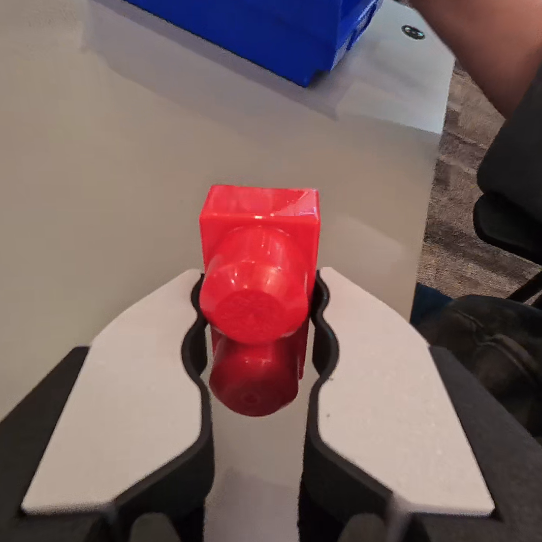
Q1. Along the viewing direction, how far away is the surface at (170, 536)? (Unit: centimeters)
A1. 5.4 centimeters

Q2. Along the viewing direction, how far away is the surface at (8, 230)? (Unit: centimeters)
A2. 26.0 centimeters

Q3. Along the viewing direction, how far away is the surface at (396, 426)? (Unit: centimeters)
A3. 7.2 centimeters

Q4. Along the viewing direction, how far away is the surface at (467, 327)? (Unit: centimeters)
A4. 42.1 centimeters

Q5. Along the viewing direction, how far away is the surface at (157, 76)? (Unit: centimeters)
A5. 39.3 centimeters

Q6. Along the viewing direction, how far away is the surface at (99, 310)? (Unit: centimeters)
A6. 24.3 centimeters

